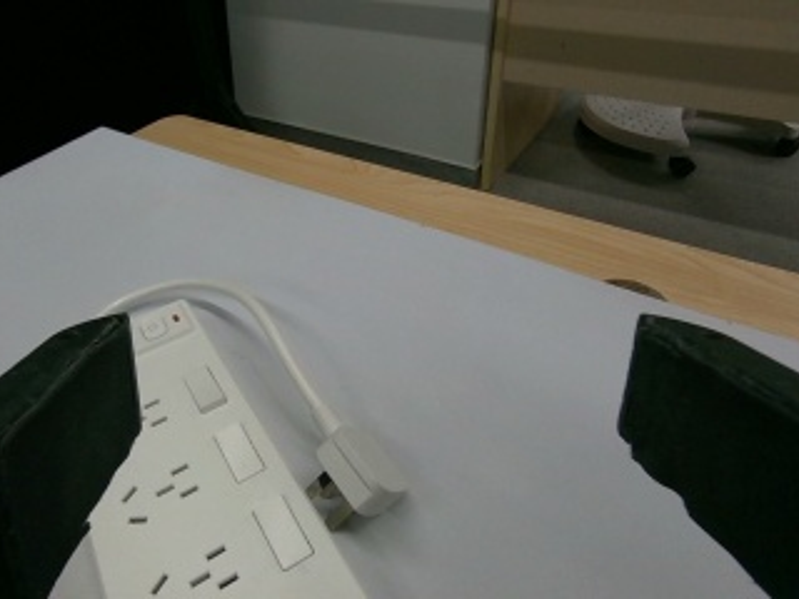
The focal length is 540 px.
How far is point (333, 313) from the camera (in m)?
0.347
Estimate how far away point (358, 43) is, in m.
1.477
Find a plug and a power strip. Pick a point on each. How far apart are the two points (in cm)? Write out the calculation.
Plug: at (360, 477), depth ≈ 22.3 cm
Power strip: at (205, 520), depth ≈ 22.3 cm
Offset across the image ≈ 6.6 cm
Depth offset = 22.3 - 22.3 = 0.0 cm
Total distance = √(offset across the image² + depth offset²) = √(6.6² + 0.0²) = 6.6 cm
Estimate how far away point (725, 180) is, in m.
1.505
